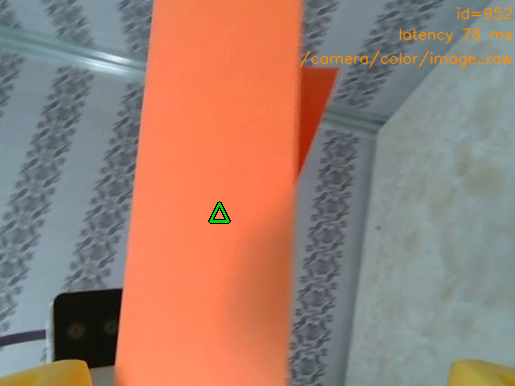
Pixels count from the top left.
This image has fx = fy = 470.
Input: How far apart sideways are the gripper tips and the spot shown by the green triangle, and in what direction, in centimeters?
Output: Best guess: 1.4cm left.
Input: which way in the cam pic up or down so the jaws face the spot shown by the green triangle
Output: Needs to go up.
